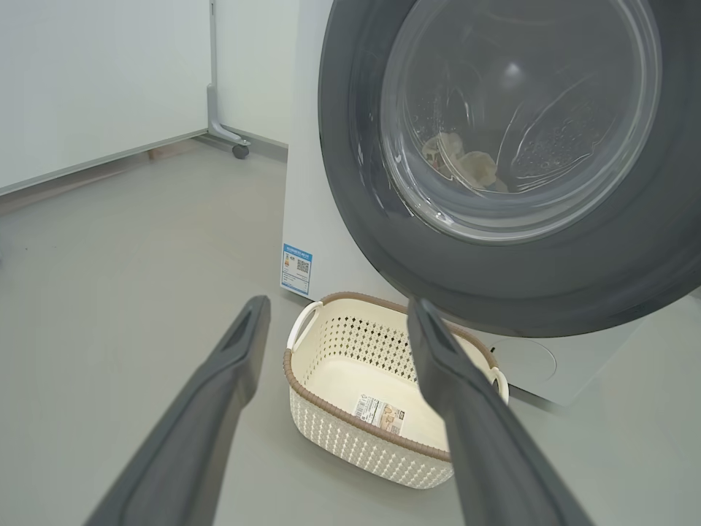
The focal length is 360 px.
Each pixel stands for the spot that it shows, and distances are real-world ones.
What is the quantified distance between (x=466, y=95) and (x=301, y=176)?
0.934 ft

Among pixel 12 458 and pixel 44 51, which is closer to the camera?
pixel 12 458

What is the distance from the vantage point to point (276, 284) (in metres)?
0.840

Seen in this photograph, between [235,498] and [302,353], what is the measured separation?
0.213 m

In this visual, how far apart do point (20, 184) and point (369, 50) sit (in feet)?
3.337

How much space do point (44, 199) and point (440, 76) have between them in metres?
1.142

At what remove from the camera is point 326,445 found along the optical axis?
0.501m

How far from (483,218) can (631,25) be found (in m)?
0.266

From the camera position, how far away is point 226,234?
0.981 metres

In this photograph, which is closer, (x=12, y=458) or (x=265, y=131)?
(x=12, y=458)

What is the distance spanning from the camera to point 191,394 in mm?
73

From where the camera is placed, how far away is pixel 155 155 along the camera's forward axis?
4.415 feet

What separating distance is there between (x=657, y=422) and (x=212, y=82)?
169.6 centimetres

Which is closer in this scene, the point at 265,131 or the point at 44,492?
the point at 44,492

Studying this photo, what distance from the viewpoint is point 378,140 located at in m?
0.524

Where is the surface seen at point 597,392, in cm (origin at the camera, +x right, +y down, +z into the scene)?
(49.1, 25.9, 72.3)

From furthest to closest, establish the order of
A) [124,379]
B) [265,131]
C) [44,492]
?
1. [265,131]
2. [124,379]
3. [44,492]

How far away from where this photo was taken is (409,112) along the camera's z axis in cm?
53.1

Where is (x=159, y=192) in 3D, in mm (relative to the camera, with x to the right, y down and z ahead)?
(-617, -227, 1121)

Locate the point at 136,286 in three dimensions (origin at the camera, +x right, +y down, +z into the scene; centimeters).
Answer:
(-47.1, 5.2, 76.8)

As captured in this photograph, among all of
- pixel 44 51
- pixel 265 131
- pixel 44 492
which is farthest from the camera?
pixel 265 131

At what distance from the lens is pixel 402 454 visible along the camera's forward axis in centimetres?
43.6

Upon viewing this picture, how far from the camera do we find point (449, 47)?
18.66 inches
